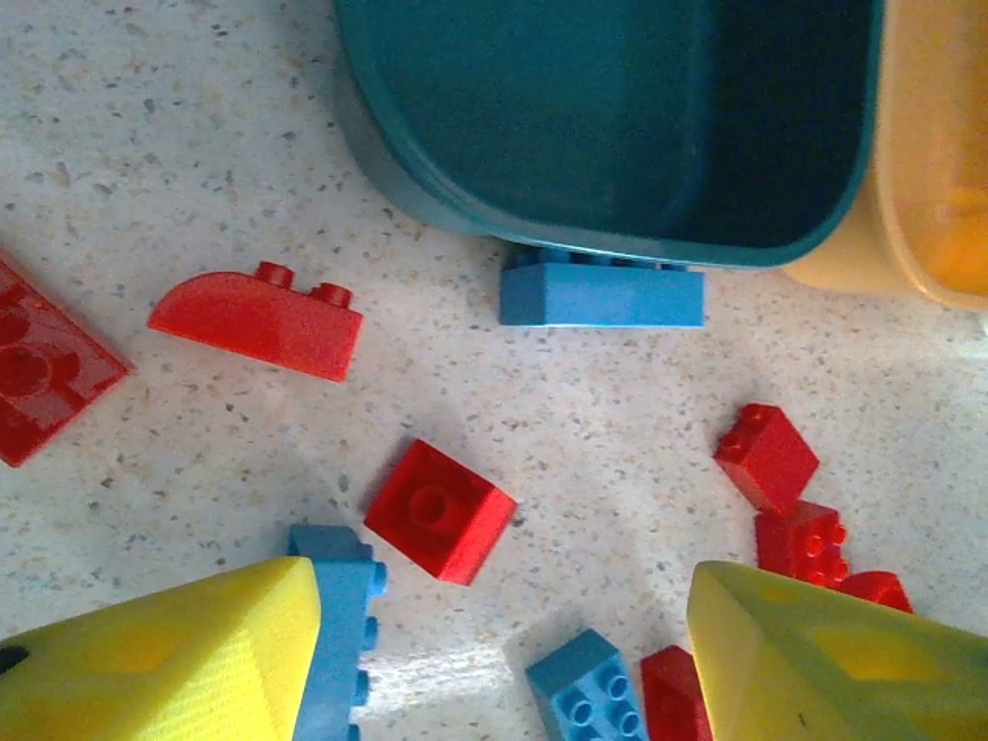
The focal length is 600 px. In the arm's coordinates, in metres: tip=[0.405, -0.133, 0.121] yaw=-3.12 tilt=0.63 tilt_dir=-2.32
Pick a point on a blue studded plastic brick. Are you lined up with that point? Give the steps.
Blue studded plastic brick: at (581, 683)
Going straight down, the gripper lands at: (349, 467)
Offset right in the image ≈ 0.075 m
Offset up in the image ≈ -0.079 m
Image right, in the arm's axes = (cos(yaw), sin(yaw)) = (cos(-3.12), sin(-3.12)) = (-1.000, -0.022)
Image up, in the arm's axes = (-sin(yaw), cos(yaw)) = (0.022, -1.000)
Move = offset right × image right + offset up × image up = 0.075 × (-1.000, -0.022) + (-0.079) × (0.022, -1.000) = (-0.077, 0.077) m
New position = tip + move = (0.405, -0.133) + (-0.077, 0.077) = (0.328, -0.056) m
Length of the move = √((-0.077)² + 0.077²) = 0.109 m
Lined up (within 0.02 m)? 0.109 ≥ 0.02, so no
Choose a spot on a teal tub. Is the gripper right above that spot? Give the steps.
Teal tub: at (659, 130)
Going straight down, the gripper lands at: (349, 467)
Offset right in the image ≈ 0.115 m
Offset up in the image ≈ 0.121 m
Image right, in the arm's axes = (cos(yaw), sin(yaw)) = (cos(-3.12), sin(-3.12)) = (-1.000, -0.022)
Image up, in the arm's axes = (-sin(yaw), cos(yaw)) = (0.022, -1.000)
Move = offset right × image right + offset up × image up = 0.115 × (-1.000, -0.022) + 0.121 × (0.022, -1.000) = (-0.112, -0.124) m
New position = tip + move = (0.405, -0.133) + (-0.112, -0.124) = (0.293, -0.257) m
Length of the move = √((-0.112)² + (-0.124)²) = 0.167 m
Lined up (within 0.02 m)? 0.167 ≥ 0.02, so no
